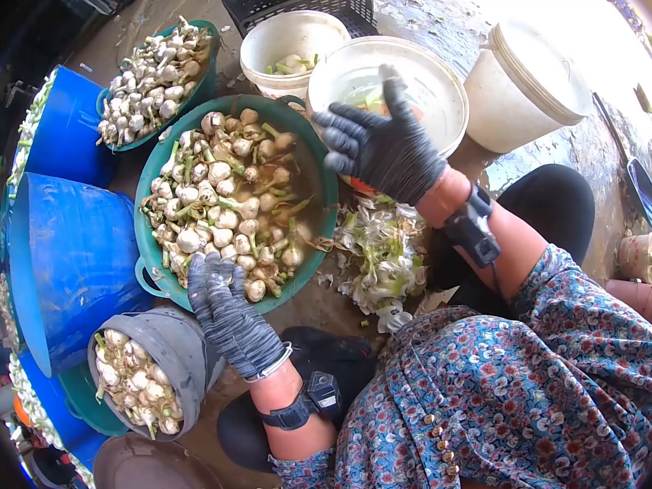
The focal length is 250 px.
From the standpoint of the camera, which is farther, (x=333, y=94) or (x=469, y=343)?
(x=333, y=94)

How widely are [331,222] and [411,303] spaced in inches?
13.06

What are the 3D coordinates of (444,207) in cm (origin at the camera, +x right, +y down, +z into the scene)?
(13.0, -4.1, 25.3)

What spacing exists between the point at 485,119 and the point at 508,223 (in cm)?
45.0

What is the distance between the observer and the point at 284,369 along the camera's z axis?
25.7 centimetres

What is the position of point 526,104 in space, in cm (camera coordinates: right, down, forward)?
(42.7, -30.9, 34.9)

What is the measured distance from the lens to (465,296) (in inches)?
14.65

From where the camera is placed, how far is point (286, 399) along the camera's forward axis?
24.3 cm

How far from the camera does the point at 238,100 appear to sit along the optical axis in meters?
0.52

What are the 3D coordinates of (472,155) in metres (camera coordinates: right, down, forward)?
(0.443, -0.274, 0.640)

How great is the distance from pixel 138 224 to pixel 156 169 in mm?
154

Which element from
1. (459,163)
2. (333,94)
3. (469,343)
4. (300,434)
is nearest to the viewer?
(469,343)

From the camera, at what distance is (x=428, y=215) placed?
273 millimetres

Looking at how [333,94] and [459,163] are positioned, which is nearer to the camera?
[333,94]

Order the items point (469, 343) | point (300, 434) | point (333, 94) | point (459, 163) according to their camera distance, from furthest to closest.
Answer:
1. point (459, 163)
2. point (333, 94)
3. point (300, 434)
4. point (469, 343)

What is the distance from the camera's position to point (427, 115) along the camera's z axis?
50.7cm

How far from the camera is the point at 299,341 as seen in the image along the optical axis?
63.5 centimetres

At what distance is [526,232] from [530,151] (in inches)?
27.37

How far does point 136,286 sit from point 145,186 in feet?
0.98

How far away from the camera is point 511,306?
251 mm

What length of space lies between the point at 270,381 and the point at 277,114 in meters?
0.55

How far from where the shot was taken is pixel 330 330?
699 millimetres

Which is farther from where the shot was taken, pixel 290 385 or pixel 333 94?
pixel 333 94
